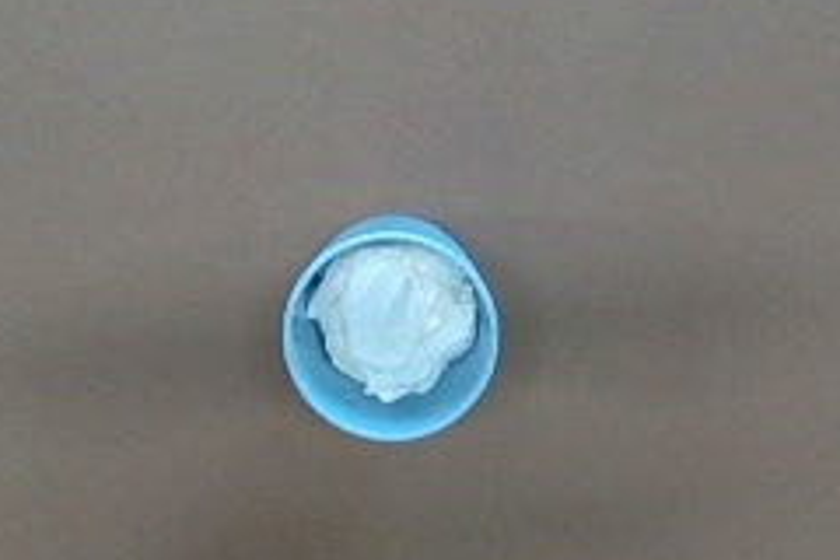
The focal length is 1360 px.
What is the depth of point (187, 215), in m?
0.58
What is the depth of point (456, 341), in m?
0.54
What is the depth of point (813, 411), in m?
0.62
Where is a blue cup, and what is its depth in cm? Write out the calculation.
Location: (390, 421)
Edges: (316, 257), (467, 408)
Size in the image = √((467 - 316)² + (408 - 257)²) = 214 px
Real size ≈ 8.5 cm
Distance from the camera = focal length · real size / size in the image = 1360 · 8.5 / 214 = 54.0 cm
